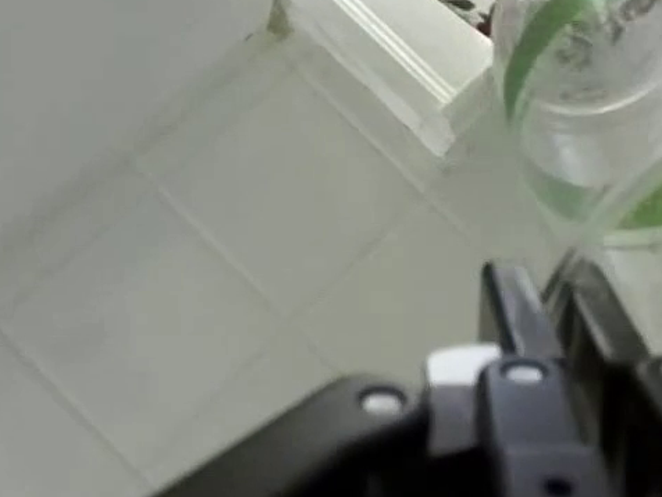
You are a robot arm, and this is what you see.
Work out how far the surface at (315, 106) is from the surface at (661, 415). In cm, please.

Best guess: 50.2 centimeters.

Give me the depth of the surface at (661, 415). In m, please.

Roughly 0.117 meters from the viewpoint.

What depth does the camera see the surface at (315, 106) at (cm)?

The depth is 60.6 centimeters.

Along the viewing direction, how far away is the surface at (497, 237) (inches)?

23.6 inches, roughly.

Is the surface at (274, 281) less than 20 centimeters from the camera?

no

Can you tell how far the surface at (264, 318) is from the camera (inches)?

It's about 22.1 inches away.

